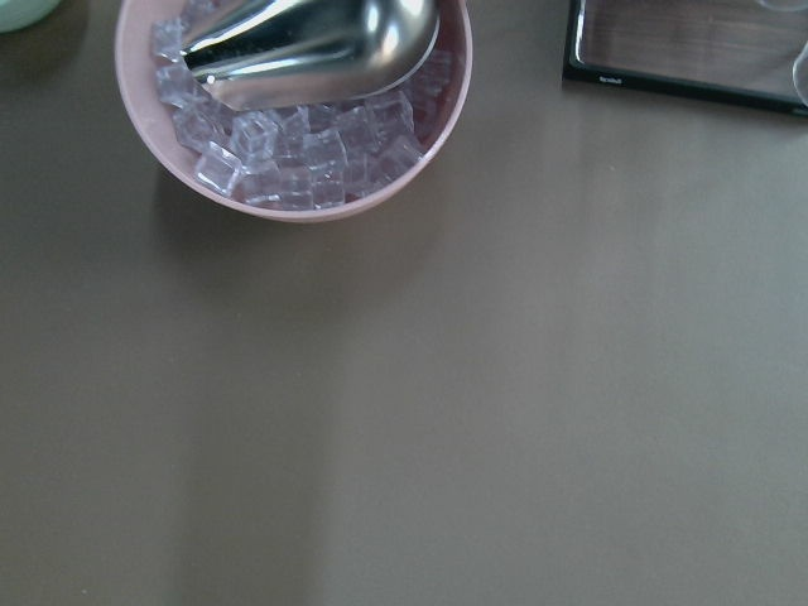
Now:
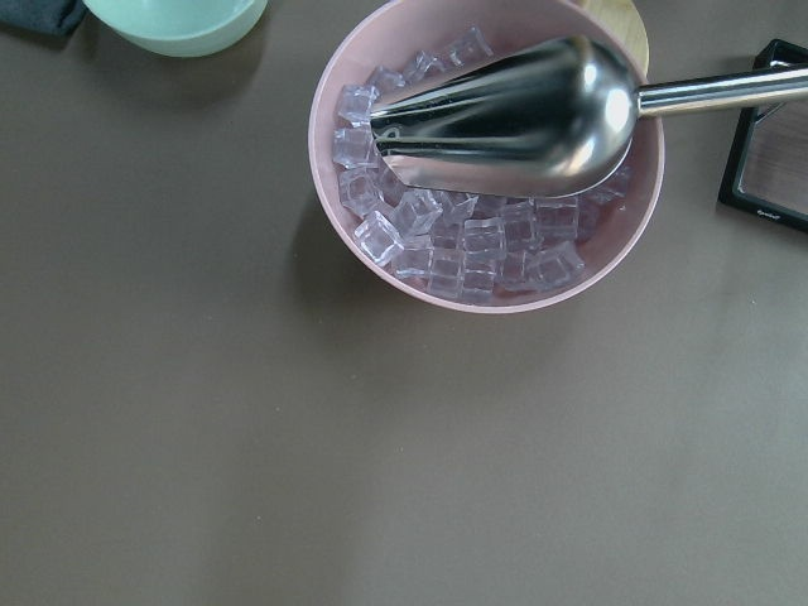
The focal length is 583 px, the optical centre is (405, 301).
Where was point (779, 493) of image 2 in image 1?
[662, 341]
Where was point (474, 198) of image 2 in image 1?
[304, 111]
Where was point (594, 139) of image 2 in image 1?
[395, 25]
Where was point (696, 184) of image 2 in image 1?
[539, 65]
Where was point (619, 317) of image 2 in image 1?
[485, 207]
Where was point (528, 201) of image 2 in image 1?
[360, 106]
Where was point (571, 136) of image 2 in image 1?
[373, 28]
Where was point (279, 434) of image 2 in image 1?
[176, 382]
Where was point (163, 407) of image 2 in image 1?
[58, 378]
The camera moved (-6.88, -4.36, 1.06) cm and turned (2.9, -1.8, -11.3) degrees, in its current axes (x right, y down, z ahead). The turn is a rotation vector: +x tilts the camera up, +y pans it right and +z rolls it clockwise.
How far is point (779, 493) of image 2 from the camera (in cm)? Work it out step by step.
Match in image 1: (662, 341)
Lens distortion: small
Corrected for the turn = (662, 341) rotated by (-2.9, 1.8, 11.3) degrees = (670, 424)
Shift in x = 670 - 779 = -109 px
Pixels from centre = 670 - 405 = 265 px
Depth = (focal length * move right - pixels from centre * move ahead) / shift = (583 * (-6.88) - 265 * 1.06) / (-109) = (-4011.04 - 280.9) / (-109) = -4291.94 / (-109) = 39.4 cm
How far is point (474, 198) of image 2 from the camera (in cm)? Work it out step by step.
Match in image 1: (304, 111)
Lens distortion: small
Corrected for the turn = (304, 111) rotated by (-2.9, 1.8, 11.3) degrees = (360, 130)
Shift in x = 360 - 474 = -114 px
Pixels from centre = 360 - 405 = -45 px
Depth = (focal length * move right - pixels from centre * move ahead) / shift = (583 * (-6.88) - (-45) * 1.06) / (-114) = (-4011.04 - (-47.7)) / (-114) = -3963.34 / (-114) = 34.8 cm
